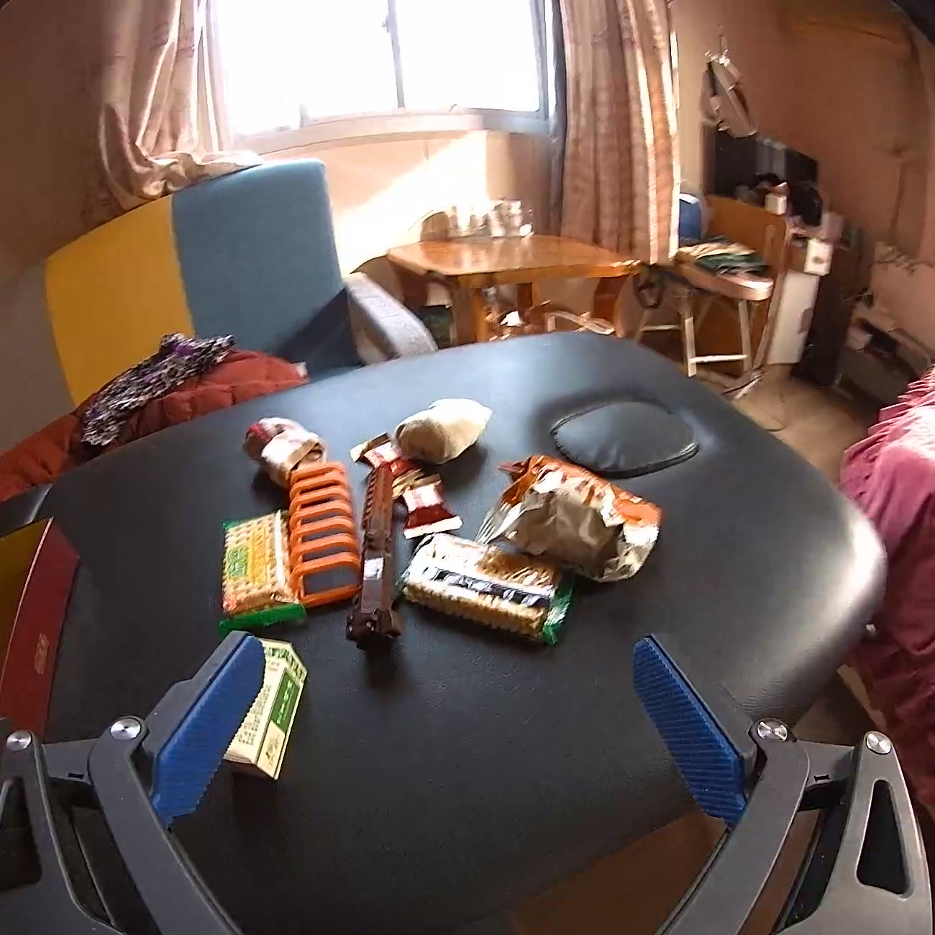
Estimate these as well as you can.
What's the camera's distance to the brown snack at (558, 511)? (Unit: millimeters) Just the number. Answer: 263
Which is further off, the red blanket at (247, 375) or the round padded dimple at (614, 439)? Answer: red blanket
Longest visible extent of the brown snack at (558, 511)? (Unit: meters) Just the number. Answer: 0.110
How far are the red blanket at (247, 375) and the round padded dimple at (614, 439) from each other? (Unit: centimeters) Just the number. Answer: 58.3
